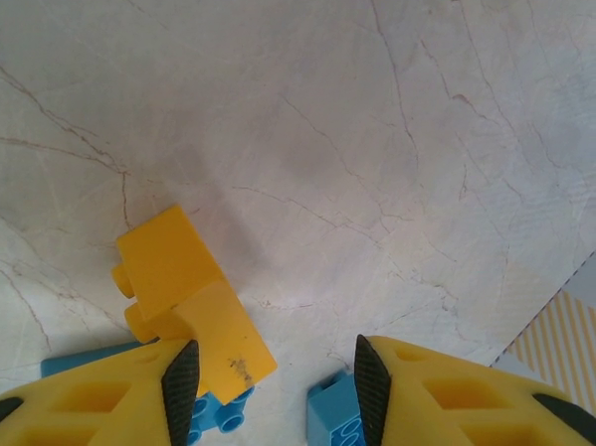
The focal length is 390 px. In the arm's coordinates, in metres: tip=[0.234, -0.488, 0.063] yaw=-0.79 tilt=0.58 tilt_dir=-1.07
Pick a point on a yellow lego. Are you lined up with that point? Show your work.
Yellow lego: pixel (185, 297)
Going straight down, the gripper lands at: (256, 331)
Offset right in the image ≈ -0.015 m
Offset up in the image ≈ 0.019 m
Image right, in the arm's axes = (cos(yaw), sin(yaw)) = (cos(-0.79), sin(-0.79)) = (0.704, -0.710)
Image up, in the arm's axes = (-sin(yaw), cos(yaw)) = (0.710, 0.704)
Move = offset right * image right + offset up * image up = -0.015 * (0.704, -0.710) + 0.019 * (0.710, 0.704) = (0.003, 0.024) m
New position = tip + move = (0.234, -0.488) + (0.003, 0.024) = (0.237, -0.464) m
Distance to move = sqrt(0.003^2 + 0.024^2) = 0.024 m
Lined up (within 0.02 m)? 0.024 >= 0.02, so no
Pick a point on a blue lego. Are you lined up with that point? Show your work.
Blue lego: pixel (333, 420)
Going straight down, the gripper lands at: (256, 331)
Offset right in the image ≈ 0.045 m
Offset up in the image ≈ -0.112 m
Image right, in the arm's axes = (cos(yaw), sin(yaw)) = (cos(-0.79), sin(-0.79)) = (0.704, -0.710)
Image up, in the arm's axes = (-sin(yaw), cos(yaw)) = (0.710, 0.704)
Move = offset right * image right + offset up * image up = 0.045 * (0.704, -0.710) + (-0.112) * (0.710, 0.704) = (-0.048, -0.111) m
New position = tip + move = (0.234, -0.488) + (-0.048, -0.111) = (0.186, -0.599) m
Distance to move = sqrt((-0.048)^2 + (-0.111)^2) = 0.121 m
Lined up (within 0.02 m)? 0.121 >= 0.02, so no
